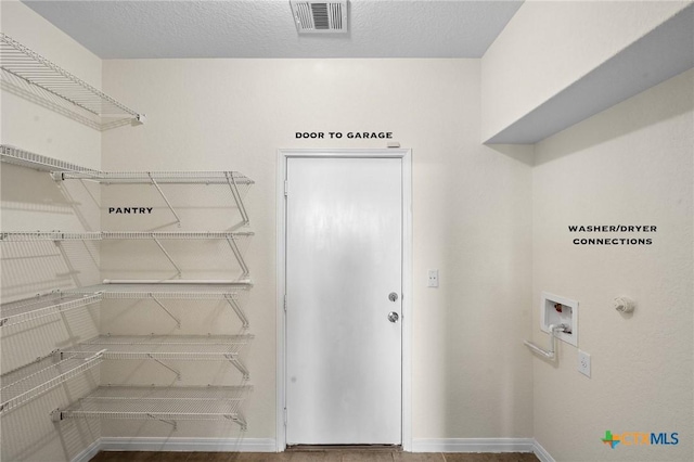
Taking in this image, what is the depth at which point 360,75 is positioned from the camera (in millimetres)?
2133

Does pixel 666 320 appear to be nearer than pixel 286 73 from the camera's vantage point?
Yes

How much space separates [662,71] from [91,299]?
295 cm

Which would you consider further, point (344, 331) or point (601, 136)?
point (344, 331)

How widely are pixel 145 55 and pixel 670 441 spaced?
3.34 m

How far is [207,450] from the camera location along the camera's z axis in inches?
82.9

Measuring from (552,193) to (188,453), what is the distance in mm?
2816

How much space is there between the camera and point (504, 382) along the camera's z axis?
6.93 ft

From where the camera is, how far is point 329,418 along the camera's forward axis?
2.13 m

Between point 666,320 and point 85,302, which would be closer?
point 666,320

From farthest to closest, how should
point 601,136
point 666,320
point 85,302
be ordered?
1. point 85,302
2. point 601,136
3. point 666,320

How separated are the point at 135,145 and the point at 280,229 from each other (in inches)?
43.8

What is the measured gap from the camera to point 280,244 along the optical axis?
6.96 feet

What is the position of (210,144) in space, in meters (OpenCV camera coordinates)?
(-0.90, -0.57, 2.14)

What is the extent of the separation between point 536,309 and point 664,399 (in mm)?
831

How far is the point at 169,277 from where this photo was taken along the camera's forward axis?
2.13m

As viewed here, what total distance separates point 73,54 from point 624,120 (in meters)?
2.98

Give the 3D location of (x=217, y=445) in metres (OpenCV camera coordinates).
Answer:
(-0.85, 1.40, 2.11)

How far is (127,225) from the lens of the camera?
2.15m

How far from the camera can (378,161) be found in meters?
2.14

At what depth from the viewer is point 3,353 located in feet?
5.16

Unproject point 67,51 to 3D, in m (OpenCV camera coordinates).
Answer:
(-1.65, -1.06, 1.91)

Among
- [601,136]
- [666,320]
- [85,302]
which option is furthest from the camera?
[85,302]
